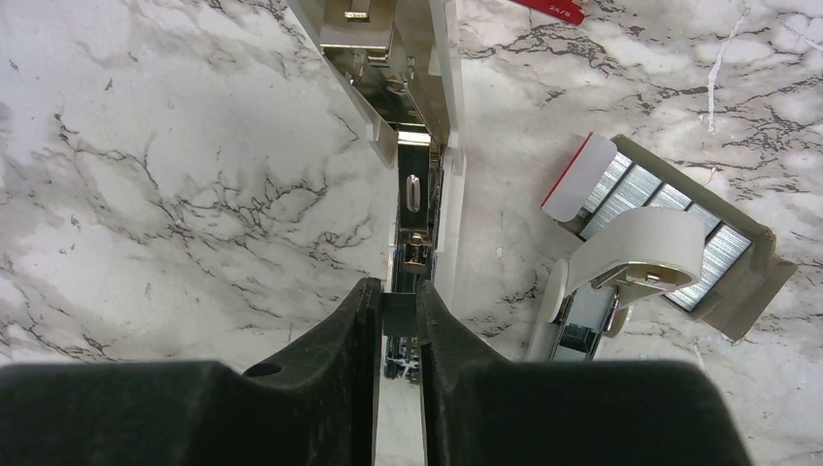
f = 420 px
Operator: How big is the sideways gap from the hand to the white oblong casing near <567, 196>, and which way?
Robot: 0.062 meters right
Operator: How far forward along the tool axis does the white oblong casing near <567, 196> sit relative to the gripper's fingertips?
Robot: ~0.029 meters
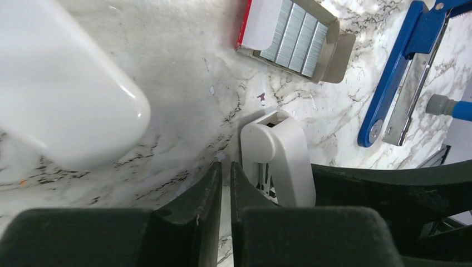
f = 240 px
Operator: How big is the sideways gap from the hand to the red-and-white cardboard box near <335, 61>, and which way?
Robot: 0.075 meters right
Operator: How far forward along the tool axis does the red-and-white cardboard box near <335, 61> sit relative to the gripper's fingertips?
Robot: ~0.064 meters
